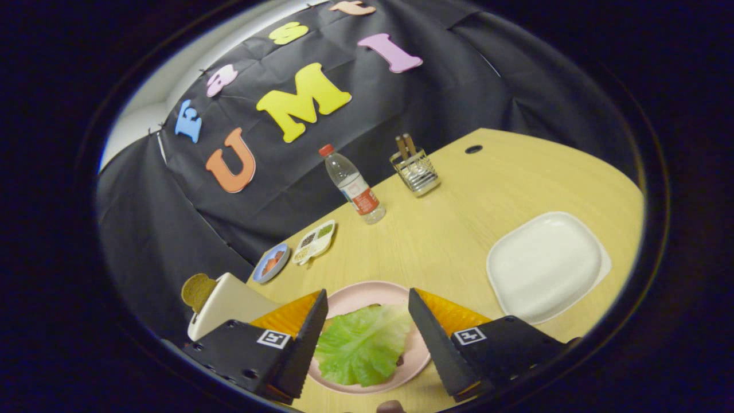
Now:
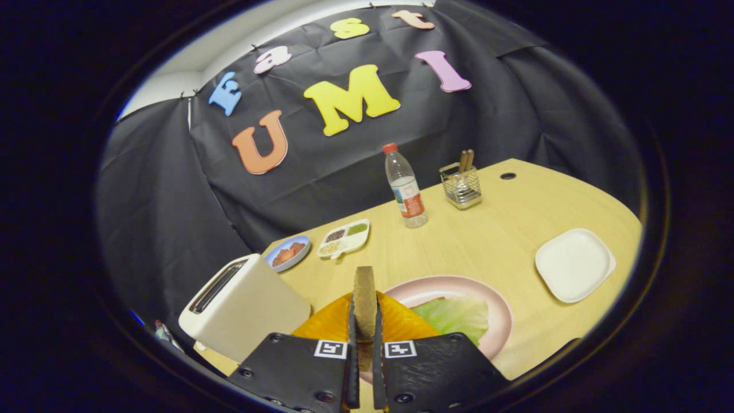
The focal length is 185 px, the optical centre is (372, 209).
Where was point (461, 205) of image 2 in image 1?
[417, 192]
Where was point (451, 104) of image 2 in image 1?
[404, 84]
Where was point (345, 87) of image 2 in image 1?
[293, 91]
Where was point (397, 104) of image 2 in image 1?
[348, 97]
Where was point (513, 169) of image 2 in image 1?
[480, 141]
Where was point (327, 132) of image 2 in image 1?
[286, 139]
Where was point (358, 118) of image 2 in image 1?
[312, 119]
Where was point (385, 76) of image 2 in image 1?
[330, 71]
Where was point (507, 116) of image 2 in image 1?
[470, 86]
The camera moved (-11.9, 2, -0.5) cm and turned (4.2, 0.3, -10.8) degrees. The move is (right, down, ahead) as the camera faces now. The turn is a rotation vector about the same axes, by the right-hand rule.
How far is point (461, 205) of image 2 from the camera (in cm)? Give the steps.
In image 1: (417, 192)
Lens distortion: too large to triangulate
Depth by eye ≈ 43.1 cm
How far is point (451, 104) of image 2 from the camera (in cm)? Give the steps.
In image 1: (404, 84)
Lens distortion: too large to triangulate
Depth by eye ≈ 66.1 cm
